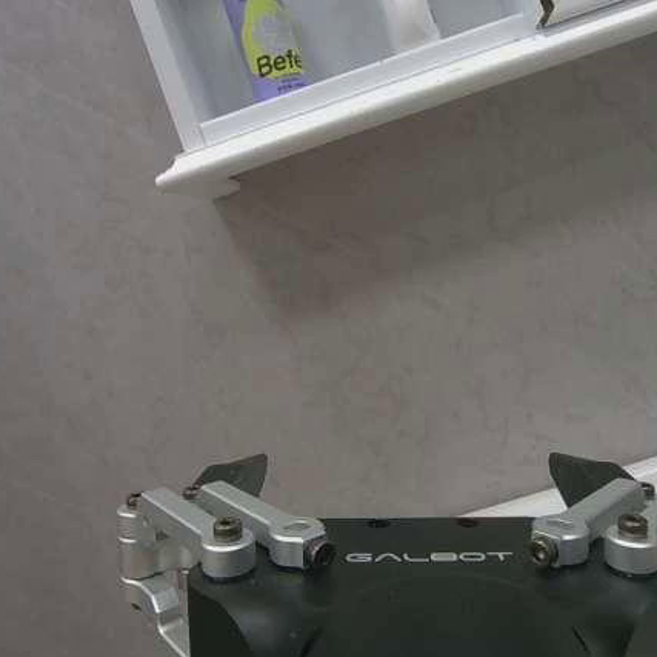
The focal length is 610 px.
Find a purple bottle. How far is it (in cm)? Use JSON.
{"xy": [254, 6], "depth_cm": 33.1}
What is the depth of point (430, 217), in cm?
40.6
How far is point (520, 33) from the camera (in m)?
0.318
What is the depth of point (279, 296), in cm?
41.4
